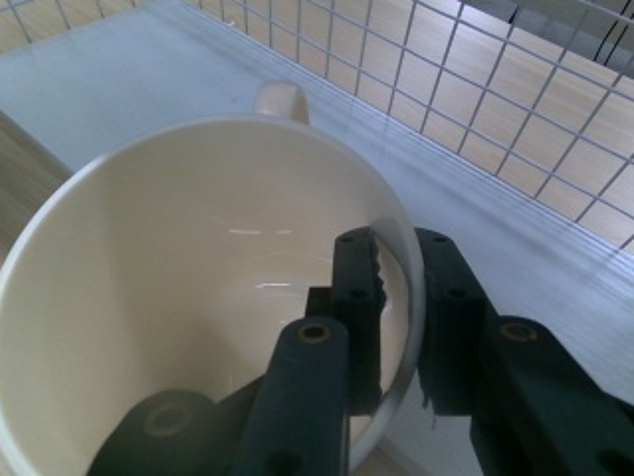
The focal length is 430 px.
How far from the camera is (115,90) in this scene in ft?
0.886

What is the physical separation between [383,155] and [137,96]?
153mm

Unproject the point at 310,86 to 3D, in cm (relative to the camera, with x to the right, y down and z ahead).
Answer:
(-0.4, -9.9, 28.3)

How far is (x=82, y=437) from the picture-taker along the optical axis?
9.9cm

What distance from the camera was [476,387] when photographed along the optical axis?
76 mm

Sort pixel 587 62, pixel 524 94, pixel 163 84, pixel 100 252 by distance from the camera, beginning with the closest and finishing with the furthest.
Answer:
pixel 100 252 < pixel 163 84 < pixel 524 94 < pixel 587 62

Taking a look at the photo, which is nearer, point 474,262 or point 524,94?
point 474,262

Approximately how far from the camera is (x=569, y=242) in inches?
8.38

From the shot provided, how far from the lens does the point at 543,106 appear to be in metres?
0.310

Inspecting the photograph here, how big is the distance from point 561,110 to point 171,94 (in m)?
0.275

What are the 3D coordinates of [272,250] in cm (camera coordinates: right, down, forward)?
(-1.8, 0.5, 18.0)

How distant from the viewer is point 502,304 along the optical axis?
189 millimetres

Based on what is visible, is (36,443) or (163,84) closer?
(36,443)

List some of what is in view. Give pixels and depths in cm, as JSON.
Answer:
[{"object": "cream cup", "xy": [201, 288], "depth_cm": 17.8}]

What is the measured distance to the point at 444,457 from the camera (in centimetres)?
15.0

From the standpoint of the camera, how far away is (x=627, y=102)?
0.320 metres

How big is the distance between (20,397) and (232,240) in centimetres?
9.2

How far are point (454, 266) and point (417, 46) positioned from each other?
0.305 m
